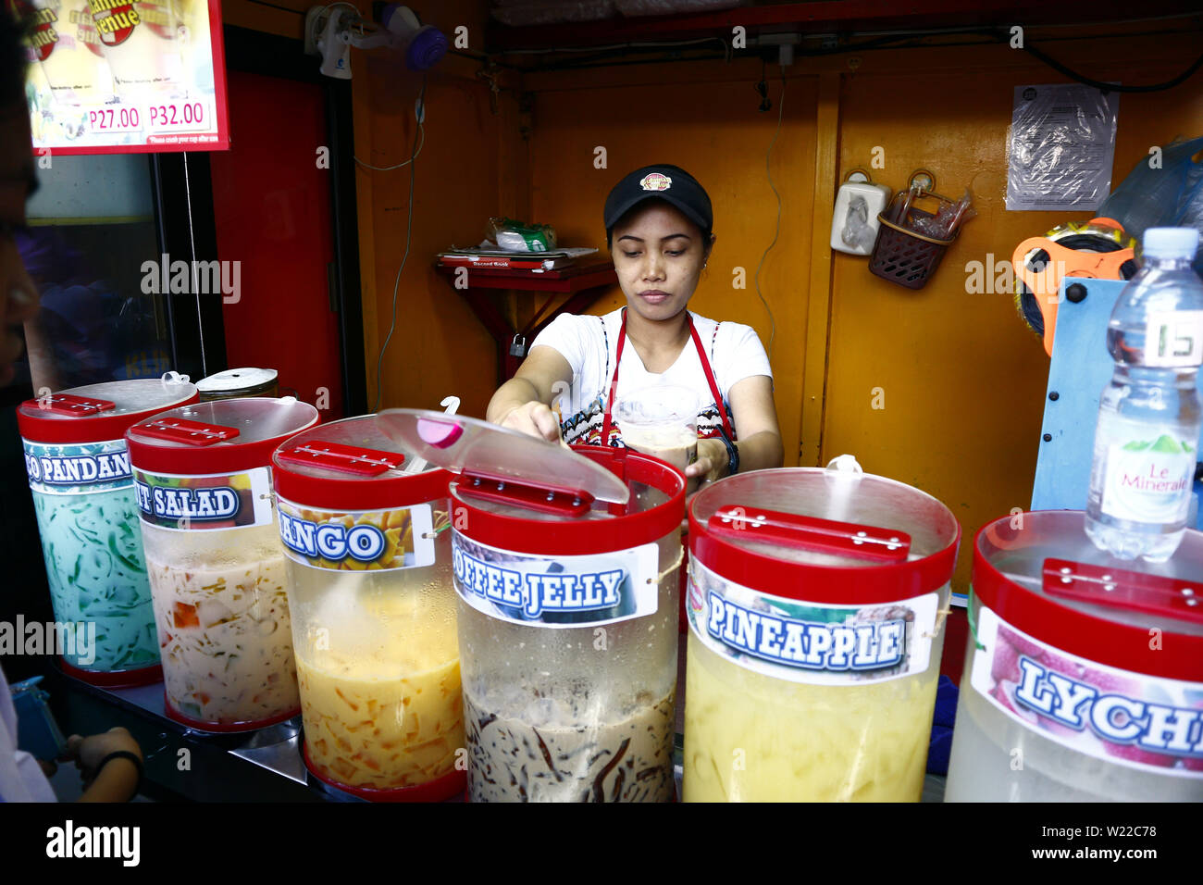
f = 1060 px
### Which is more close to camera, the iced drink in cup near (662, 424) or the plastic drink dispenser near (558, 612)?
plastic drink dispenser

### Measure the width of the iced drink in cup near (662, 424) from the image. Give it in meters. Number only.
0.10

### Grasp planning: width of the plastic drink dispenser near (558, 612) (meters)? Number only.
0.20

### Whats the length of the fruit salad drink near (217, 559)
Give it in meters. Number only.
0.37

### How far away does the fruit salad drink near (217, 559) sit from the point where this was shot (meters)? Number only.
1.18

